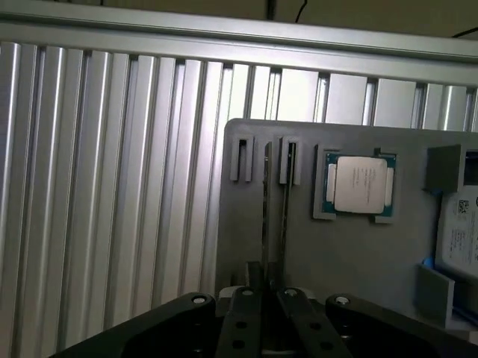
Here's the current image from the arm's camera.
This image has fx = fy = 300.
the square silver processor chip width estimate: 3.8cm
